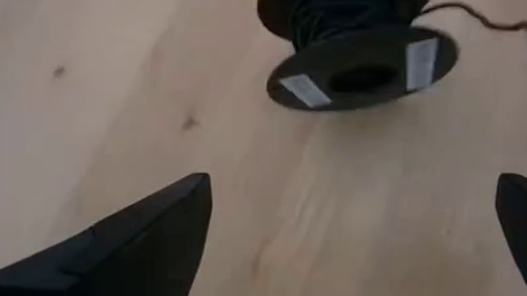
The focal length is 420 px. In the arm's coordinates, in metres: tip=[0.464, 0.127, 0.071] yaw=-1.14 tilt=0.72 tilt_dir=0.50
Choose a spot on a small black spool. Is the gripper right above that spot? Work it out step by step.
Small black spool: at (354, 28)
Spot straight below the gripper: (351, 226)
Gap right in the picture ≈ 0.001 m
Gap up in the picture ≈ 0.055 m
Picture right, in the arm's axes = (cos(yaw), sin(yaw)) = (cos(-1.14), sin(-1.14)) = (0.418, -0.909)
Picture up, in the arm's axes = (-sin(yaw), cos(yaw)) = (0.909, 0.418)
Move = gap right * picture right + gap up * picture up = 0.001 * (0.418, -0.909) + 0.055 * (0.909, 0.418) = (0.050, 0.022) m
Target = tip + move = (0.464, 0.127) + (0.050, 0.022) = (0.514, 0.149) m
Distance to move = sqrt(0.050^2 + 0.022^2) = 0.055 m
Lined up (within 0.02 m)? 0.055 >= 0.02, so no
